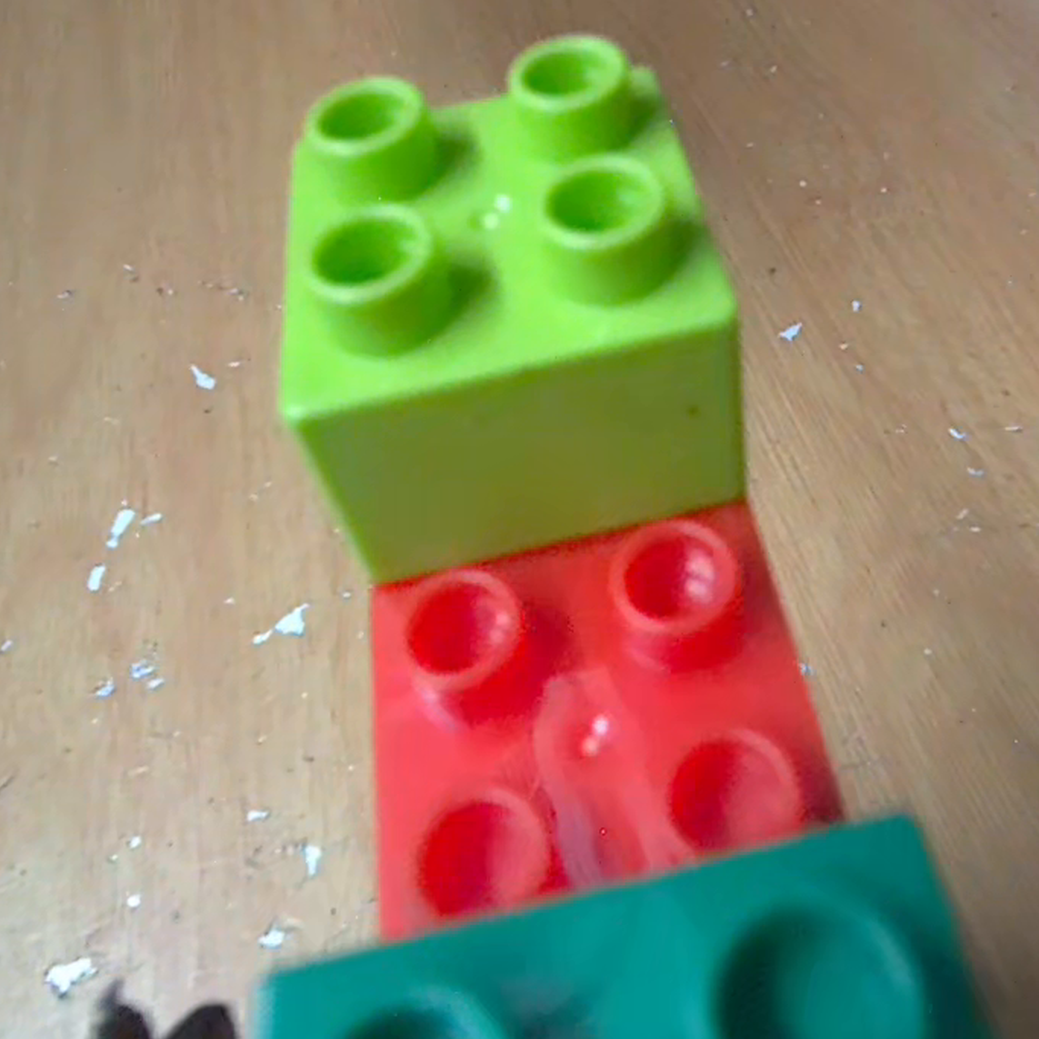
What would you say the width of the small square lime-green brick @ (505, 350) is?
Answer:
1.2 inches
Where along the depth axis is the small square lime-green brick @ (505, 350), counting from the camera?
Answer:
2.7 inches
